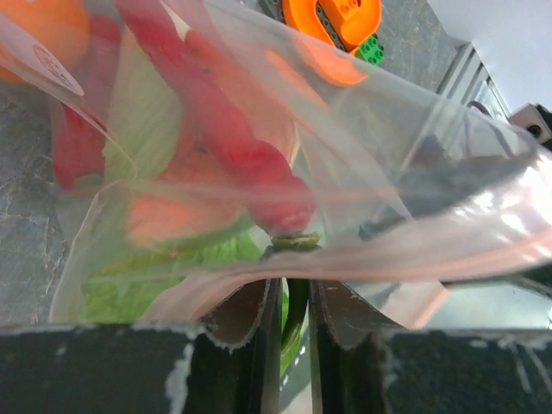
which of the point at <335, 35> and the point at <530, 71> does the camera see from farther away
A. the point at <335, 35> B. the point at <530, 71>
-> B
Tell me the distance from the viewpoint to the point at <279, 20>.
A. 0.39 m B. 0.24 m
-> A
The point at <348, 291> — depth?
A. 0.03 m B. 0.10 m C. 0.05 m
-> B
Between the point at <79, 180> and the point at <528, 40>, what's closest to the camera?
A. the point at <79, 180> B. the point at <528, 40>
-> A
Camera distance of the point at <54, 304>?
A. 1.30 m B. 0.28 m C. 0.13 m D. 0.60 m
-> B
